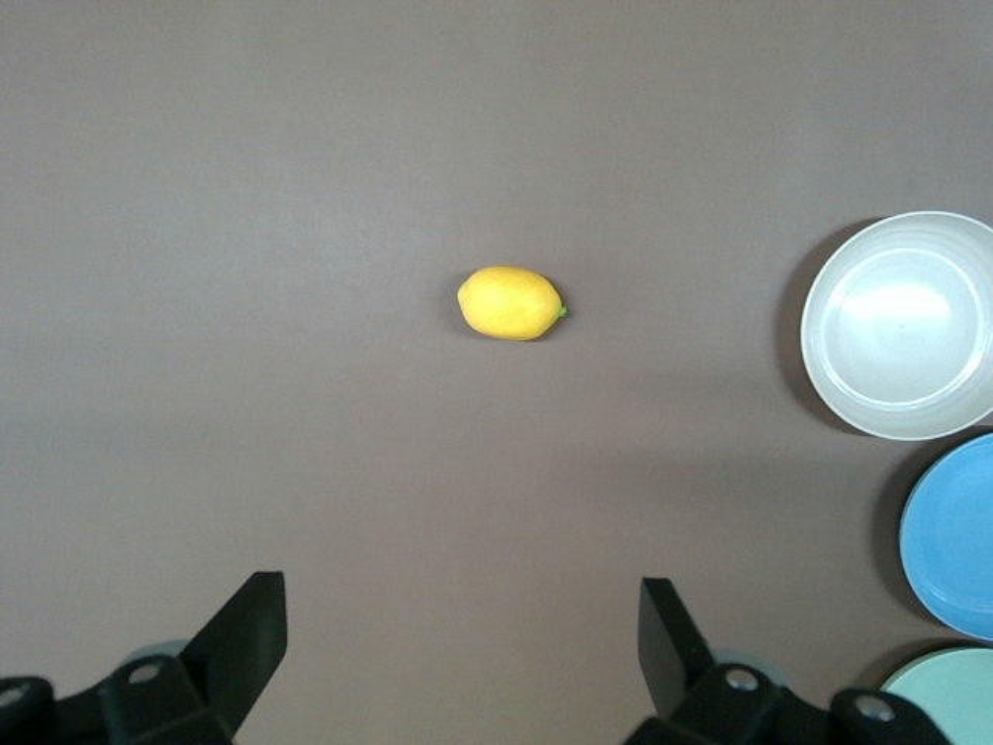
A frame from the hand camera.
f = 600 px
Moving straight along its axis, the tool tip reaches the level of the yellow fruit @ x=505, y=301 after 34.4 centimeters.
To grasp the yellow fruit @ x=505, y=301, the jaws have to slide right.
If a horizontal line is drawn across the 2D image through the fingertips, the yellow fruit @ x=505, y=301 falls above it.
